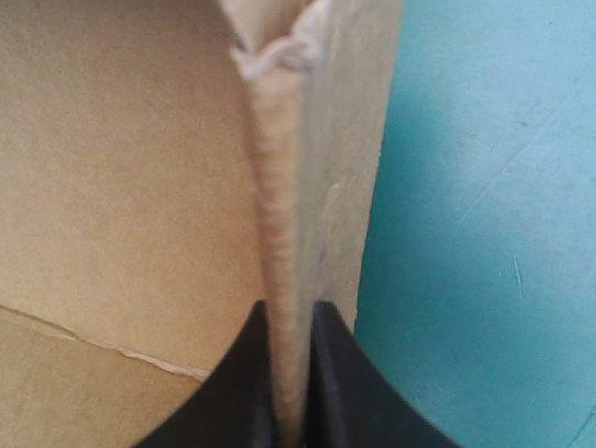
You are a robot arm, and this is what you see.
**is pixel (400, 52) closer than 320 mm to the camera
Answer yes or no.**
yes

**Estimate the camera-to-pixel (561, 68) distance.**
195 mm

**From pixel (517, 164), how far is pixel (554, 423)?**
92 mm

